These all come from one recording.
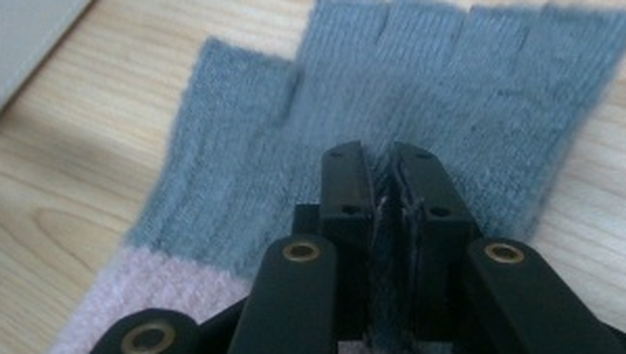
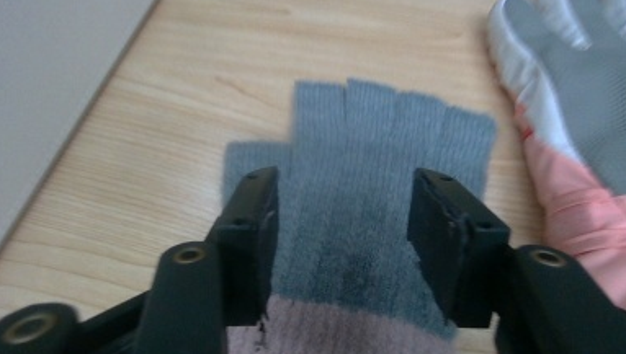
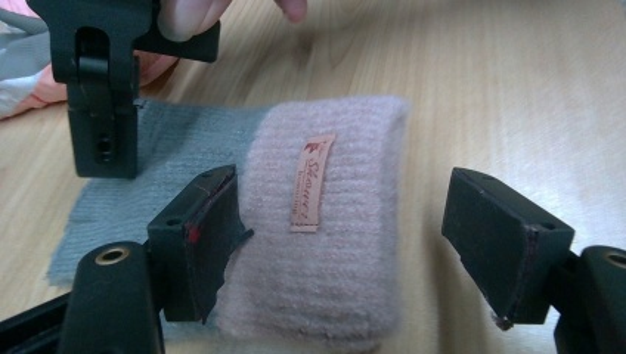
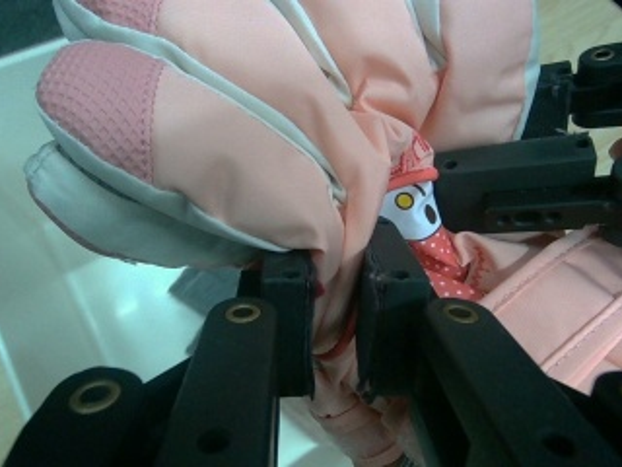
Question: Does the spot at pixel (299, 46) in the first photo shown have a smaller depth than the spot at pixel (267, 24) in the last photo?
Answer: no

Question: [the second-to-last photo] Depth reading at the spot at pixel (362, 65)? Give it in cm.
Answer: 16.6 cm

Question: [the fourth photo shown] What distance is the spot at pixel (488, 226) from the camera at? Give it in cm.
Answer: 9.7 cm

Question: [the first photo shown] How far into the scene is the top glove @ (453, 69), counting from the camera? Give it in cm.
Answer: 13.5 cm

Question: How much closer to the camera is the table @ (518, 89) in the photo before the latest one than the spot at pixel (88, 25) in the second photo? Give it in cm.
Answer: 4.2 cm

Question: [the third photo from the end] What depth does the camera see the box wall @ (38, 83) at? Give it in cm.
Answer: 15.4 cm

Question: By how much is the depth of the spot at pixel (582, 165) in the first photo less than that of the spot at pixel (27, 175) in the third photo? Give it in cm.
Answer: 8.2 cm

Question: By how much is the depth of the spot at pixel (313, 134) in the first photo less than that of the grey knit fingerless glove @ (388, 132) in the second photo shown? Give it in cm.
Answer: 2.7 cm

